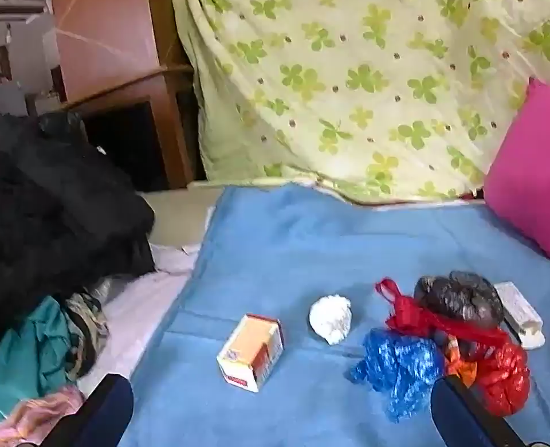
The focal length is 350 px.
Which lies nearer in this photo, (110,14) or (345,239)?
(345,239)

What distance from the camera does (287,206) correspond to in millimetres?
802

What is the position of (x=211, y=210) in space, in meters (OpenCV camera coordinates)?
(-0.157, -0.034, 0.861)

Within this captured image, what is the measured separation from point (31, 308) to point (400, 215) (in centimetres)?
80.8

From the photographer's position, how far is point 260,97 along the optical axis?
1.021m

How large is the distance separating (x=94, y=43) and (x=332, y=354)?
1.129 metres

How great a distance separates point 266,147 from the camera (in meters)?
1.133

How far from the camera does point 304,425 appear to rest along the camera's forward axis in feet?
1.131

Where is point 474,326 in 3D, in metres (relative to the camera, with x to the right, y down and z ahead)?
(0.228, 0.110, 0.341)

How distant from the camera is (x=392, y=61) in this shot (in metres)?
0.998

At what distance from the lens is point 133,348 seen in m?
0.512

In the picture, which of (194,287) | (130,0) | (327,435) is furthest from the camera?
(130,0)

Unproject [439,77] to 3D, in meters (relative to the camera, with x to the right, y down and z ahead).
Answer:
(0.515, -0.486, 0.974)

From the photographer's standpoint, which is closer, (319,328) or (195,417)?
(195,417)

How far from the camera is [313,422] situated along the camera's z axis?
1.142 feet

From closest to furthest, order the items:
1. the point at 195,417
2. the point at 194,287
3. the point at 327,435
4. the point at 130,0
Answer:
the point at 327,435 → the point at 195,417 → the point at 194,287 → the point at 130,0

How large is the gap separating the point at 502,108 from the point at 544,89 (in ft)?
0.601

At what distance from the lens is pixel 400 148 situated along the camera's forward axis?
3.278 ft

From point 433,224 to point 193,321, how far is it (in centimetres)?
55.8

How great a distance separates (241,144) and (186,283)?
64.1 centimetres

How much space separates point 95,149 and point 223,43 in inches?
20.42

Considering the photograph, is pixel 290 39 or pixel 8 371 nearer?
pixel 8 371

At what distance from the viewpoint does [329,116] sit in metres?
1.051
